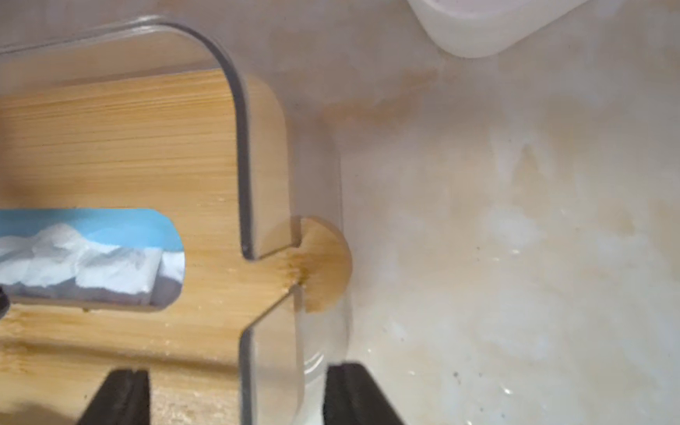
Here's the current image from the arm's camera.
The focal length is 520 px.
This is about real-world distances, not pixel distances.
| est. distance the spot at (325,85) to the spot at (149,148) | 8.5 cm |
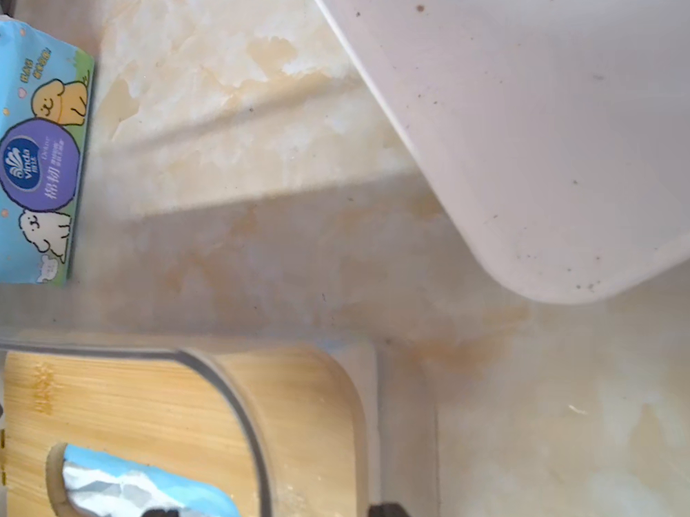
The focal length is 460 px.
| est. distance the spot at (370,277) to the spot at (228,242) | 7.5 cm |
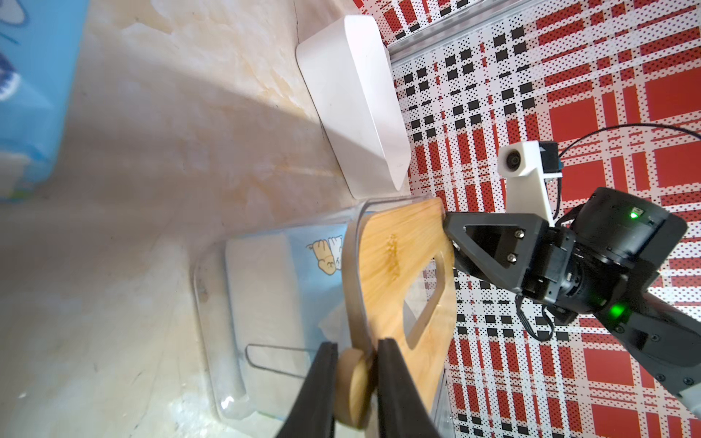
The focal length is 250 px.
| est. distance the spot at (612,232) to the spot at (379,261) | 26.1 cm |
